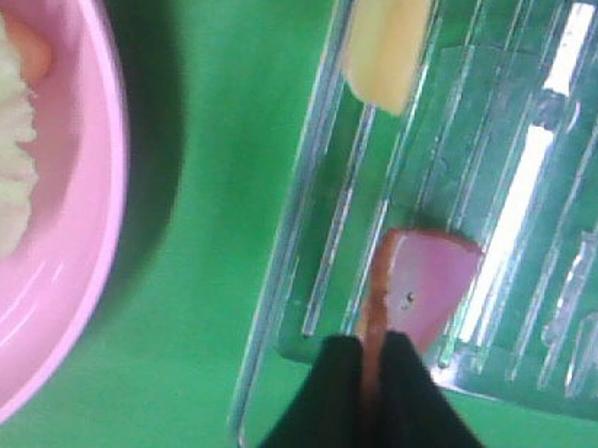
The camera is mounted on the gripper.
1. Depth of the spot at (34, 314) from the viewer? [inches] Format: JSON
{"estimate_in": 8.1}
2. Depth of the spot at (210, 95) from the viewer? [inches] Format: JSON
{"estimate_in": 7.9}
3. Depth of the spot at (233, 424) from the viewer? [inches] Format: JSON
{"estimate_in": 9.2}
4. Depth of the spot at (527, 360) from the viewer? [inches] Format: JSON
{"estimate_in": 8.9}
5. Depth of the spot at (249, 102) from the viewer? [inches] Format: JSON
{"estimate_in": 7.9}
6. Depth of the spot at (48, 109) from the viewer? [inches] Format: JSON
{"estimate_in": 7.6}
